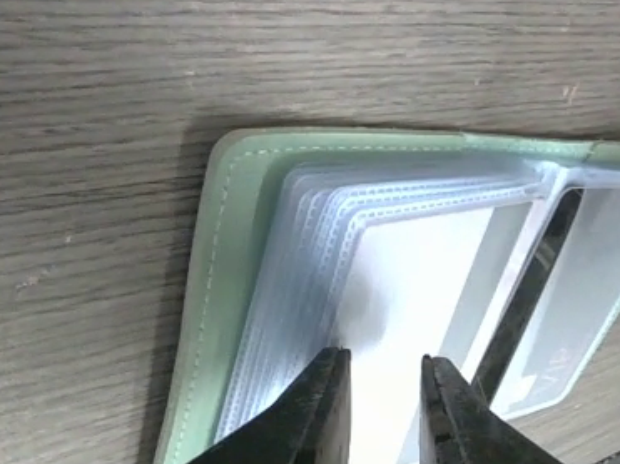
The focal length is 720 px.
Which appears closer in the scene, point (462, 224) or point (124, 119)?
point (124, 119)

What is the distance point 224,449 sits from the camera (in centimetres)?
9.2

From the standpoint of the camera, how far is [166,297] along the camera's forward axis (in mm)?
140

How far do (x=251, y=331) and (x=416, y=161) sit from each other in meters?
0.048

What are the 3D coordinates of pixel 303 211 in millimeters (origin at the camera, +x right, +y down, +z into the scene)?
(-1, -4, 134)

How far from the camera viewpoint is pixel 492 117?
0.157 meters

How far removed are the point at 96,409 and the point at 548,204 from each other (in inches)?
4.46

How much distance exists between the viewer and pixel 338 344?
159mm

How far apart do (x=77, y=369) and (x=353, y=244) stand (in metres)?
0.057

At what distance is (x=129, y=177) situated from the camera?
12.2 centimetres

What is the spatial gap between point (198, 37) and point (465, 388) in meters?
0.069

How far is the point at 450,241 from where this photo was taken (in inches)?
6.29

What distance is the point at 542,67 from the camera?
0.155m

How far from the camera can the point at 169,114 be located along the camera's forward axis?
119 millimetres

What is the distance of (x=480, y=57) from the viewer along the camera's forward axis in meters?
0.145

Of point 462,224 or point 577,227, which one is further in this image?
point 577,227

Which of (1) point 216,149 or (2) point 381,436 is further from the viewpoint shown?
(2) point 381,436

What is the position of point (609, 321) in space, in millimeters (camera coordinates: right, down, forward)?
(100, 30, 231)

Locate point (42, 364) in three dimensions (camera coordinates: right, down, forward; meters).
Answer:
(-0.048, 0.024, 0.135)

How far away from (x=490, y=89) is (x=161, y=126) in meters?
0.071

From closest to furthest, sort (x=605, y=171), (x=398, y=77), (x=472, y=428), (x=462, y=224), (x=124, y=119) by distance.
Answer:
(x=472, y=428)
(x=124, y=119)
(x=398, y=77)
(x=462, y=224)
(x=605, y=171)

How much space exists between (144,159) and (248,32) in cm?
2.6

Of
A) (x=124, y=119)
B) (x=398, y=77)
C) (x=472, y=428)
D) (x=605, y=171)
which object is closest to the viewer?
(x=472, y=428)
